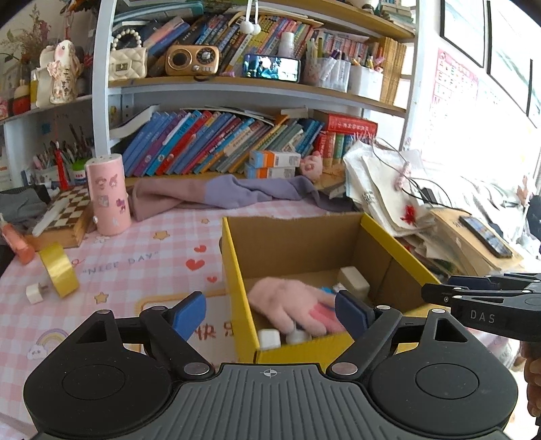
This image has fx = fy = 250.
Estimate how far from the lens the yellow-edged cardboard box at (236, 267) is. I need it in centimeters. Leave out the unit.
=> 25.4
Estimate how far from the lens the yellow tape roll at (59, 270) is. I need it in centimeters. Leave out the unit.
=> 27.5
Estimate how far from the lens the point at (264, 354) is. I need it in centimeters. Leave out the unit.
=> 17.6
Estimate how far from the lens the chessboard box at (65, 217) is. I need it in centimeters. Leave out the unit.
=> 42.4
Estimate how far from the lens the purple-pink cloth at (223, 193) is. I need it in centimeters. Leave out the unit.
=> 61.3
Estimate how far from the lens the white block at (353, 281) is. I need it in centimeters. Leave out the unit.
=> 37.0
